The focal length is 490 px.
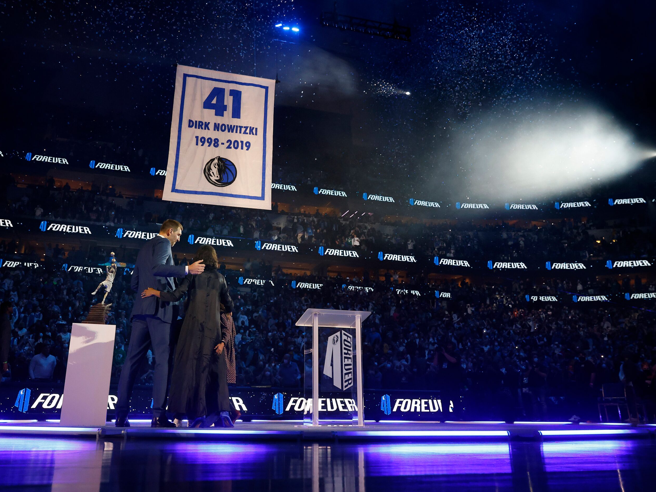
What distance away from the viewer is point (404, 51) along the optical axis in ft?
42.9

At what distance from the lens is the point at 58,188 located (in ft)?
64.3

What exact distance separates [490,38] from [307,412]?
9063 millimetres

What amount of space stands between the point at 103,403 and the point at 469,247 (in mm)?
21160

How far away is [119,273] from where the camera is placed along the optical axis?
15.8m

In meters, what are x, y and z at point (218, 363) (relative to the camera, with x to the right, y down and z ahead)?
(-0.90, 0.98, 4.08)

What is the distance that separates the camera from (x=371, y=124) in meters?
21.7

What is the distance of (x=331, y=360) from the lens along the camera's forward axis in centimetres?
456

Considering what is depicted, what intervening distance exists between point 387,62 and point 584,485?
545 inches

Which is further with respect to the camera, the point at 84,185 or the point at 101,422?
the point at 84,185

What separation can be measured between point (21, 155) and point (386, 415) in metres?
18.6

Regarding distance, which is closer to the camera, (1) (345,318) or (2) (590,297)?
(1) (345,318)

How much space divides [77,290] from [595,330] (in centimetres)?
1804

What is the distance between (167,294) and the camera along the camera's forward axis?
3911 millimetres

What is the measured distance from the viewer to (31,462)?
6.39 ft

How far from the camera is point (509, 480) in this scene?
1.72 meters

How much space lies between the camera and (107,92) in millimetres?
18830

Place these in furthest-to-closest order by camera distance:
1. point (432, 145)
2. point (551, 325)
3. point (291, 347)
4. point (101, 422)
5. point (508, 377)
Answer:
point (432, 145), point (551, 325), point (291, 347), point (508, 377), point (101, 422)

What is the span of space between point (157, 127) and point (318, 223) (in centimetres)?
844

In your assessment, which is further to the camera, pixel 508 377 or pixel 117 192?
pixel 117 192

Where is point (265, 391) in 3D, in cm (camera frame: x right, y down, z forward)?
(-94, 218, 737)

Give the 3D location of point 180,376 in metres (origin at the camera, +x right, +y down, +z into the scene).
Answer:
(-1.14, 1.01, 3.81)

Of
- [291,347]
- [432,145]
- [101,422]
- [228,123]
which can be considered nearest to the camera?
[101,422]
